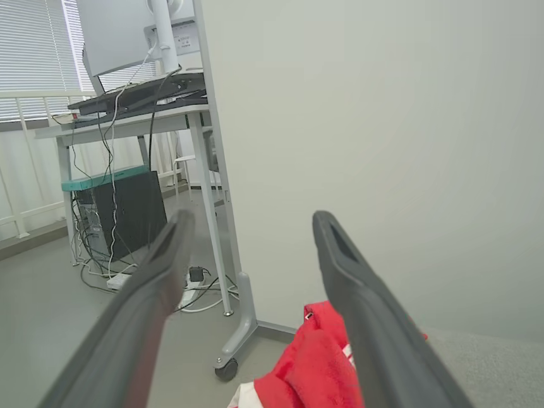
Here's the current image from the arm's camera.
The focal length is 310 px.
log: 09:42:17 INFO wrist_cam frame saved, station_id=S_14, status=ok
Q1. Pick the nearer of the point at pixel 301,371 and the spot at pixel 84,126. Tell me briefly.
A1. Should be the point at pixel 301,371.

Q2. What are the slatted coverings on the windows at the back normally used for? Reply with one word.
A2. Shading

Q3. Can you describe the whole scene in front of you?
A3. My two dark gripper fingers point toward a crumpled red and white cloth lying near the base of a large pale partition on a wheeled stand. To the left is a desk holding a monitor and other equipment, with a dark computer tower and tangled cables beneath it. Behind the desk are a white railing and windows with blinds.

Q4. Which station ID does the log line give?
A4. The log line gives the station ID as S_14.

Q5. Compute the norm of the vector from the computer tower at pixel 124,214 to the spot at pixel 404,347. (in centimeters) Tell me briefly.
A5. It comes to 187.7 centimeters.

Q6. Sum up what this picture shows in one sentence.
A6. A gripper is held above a red and white cloth beside a pale wheeled partition, with a cluttered computer desk on the left.

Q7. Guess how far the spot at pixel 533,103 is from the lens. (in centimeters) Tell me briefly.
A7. Close to 55.5 centimeters.

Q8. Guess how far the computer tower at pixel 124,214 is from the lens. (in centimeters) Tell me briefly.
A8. It's about 173.0 centimeters away.

